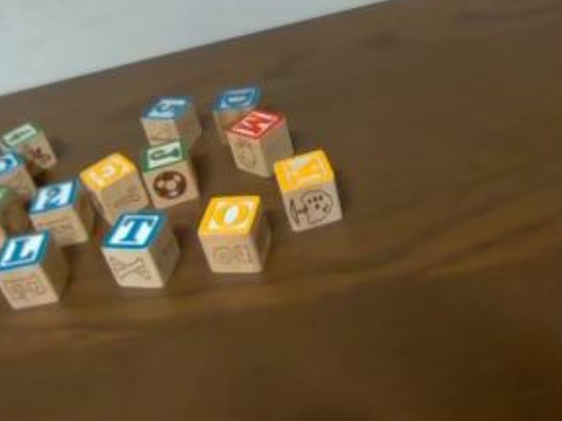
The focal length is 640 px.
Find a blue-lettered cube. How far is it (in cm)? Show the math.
Location: (30, 269)
Endpoints: (24, 236), (35, 303)
Apparent size = sqrt((35 - 24)**2 + (303 - 236)**2) = 68 px
Actual size ~ 3.9 cm
Distance from the camera = focal length * actual size / apparent size = 640 * 3.9 / 68 = 36.7 cm
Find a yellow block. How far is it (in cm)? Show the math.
Location: (230, 216)
Endpoints: (204, 215), (257, 215)
Apparent size = 257 - 204 = 53 px
Actual size ~ 3.0 cm
Distance from the camera = focal length * actual size / apparent size = 640 * 3.0 / 53 = 36.2 cm
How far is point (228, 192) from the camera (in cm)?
41.3
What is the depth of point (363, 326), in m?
0.30
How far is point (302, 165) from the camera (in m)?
0.36
